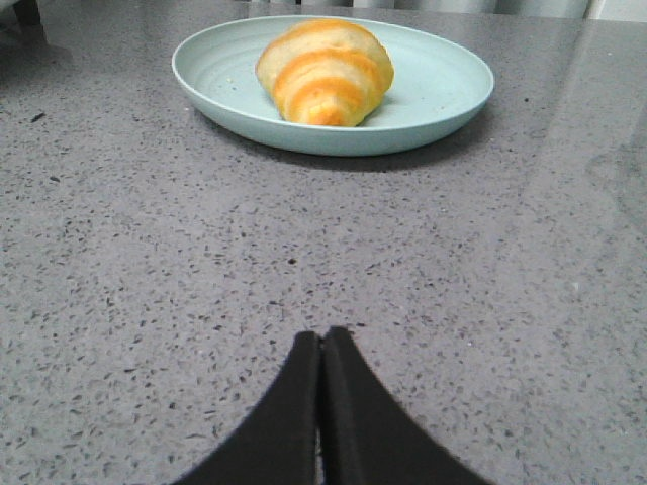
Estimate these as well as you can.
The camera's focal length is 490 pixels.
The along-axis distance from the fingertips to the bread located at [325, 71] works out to 19.1 centimeters.
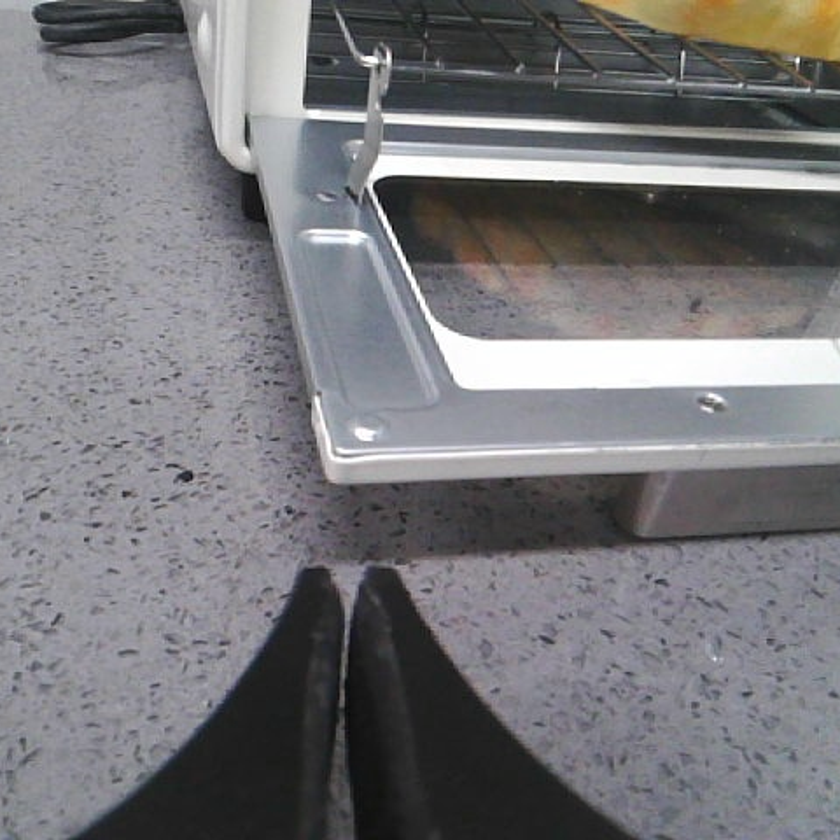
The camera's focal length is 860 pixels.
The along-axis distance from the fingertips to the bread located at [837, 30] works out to 19.4 centimeters.
